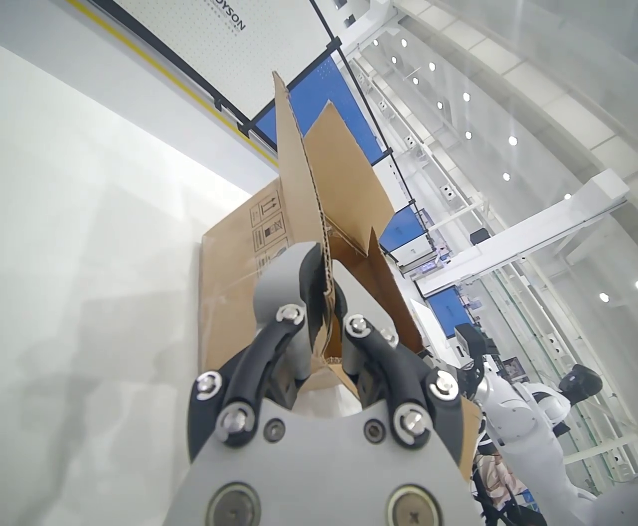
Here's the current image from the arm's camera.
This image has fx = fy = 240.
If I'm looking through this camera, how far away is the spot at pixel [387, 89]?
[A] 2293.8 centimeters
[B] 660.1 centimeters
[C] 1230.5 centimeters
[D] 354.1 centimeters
[B]
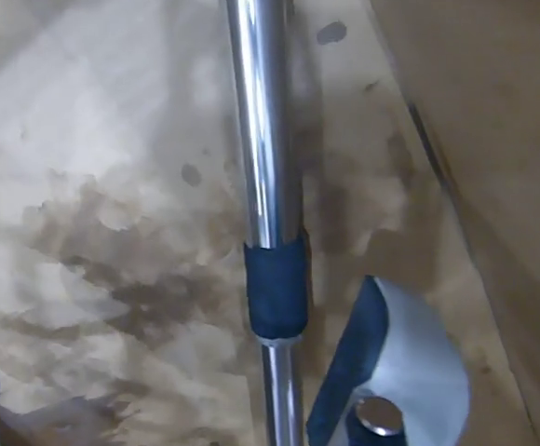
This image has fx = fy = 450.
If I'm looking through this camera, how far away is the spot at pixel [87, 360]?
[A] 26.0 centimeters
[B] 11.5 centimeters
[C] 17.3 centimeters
[C]
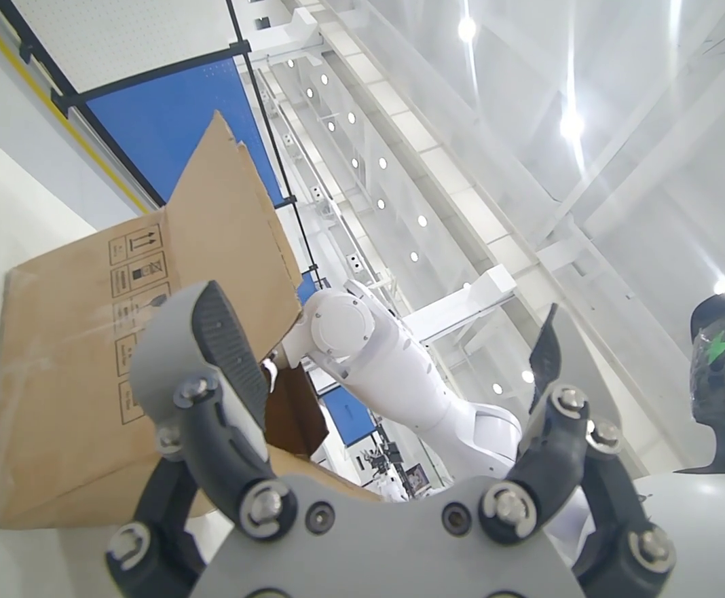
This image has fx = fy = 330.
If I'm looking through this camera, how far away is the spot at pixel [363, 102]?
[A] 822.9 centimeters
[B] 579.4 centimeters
[A]
